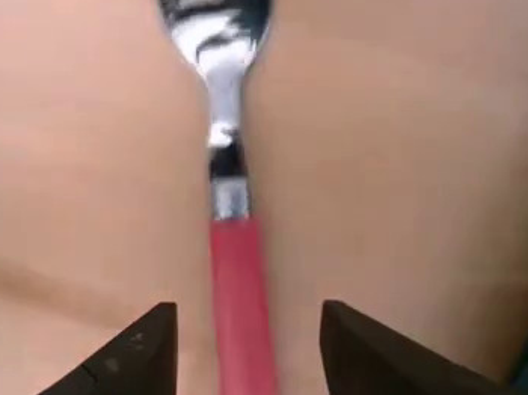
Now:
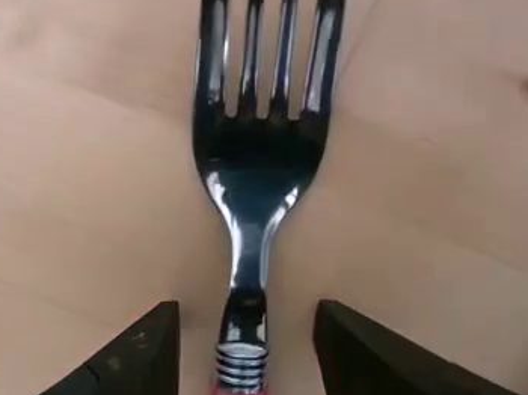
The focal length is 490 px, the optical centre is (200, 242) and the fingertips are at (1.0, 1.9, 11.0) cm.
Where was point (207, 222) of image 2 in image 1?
[185, 83]
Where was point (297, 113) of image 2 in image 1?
out of view
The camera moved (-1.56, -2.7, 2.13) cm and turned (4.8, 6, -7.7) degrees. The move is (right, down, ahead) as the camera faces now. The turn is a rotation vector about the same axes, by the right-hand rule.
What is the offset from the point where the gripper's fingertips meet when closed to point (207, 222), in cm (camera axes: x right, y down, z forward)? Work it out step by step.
Same point in image 1: (185, 83)
Lens distortion: small
Corrected for the turn = (185, 83) rotated by (-4.8, -6, 7.7) degrees = (153, 122)
Disparity in y = 122 − 222 = -100 px
Pixels from centre = 122 − 242 = -120 px
Depth = (focal length × move down − pixels from centre × move ahead) ÷ disparity = (490 × (-2.7) − (-120) × 2.13) ÷ (-100) = (-1323 − (-255.6)) ÷ (-100) = -1067.4 ÷ (-100) = 10.7 cm
Right of the camera = (x − centre x) × depth ÷ focal length = (207 − 200) × 10.7 ÷ 490 = 0.2 cm
Down from the camera = (y − centre y) × depth ÷ focal length = (222 − 242) × 10.7 ÷ 490 = -0.4 cm
From the fingertips = (right, down, depth) − fingertips = (0.2, -0.4, 10.7) − (1.0, 1.9, 11.0) = (-0.8, -2.3, -0.3) cm
Would closing now pinch that exact spot? no
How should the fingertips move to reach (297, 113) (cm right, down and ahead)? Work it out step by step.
Same point in image 1: out of view, so can't triangulate
Depth ≈ 9.3 cm
Right of the camera = (x − centre x) × depth ÷ focal length = (297 − 200) × 9.3 ÷ 490 = 1.8 cm
Down from the camera = (y − centre y) × depth ÷ focal length = (113 − 242) × 9.3 ÷ 490 = -2.4 cm
From the fingertips = (right, down, depth) − fingertips = (1.8, -2.4, 9.3) − (1.0, 1.9, 11.0) = (0.8, -4.3, -1.7) cm
Would closing now pinch that exact spot? no
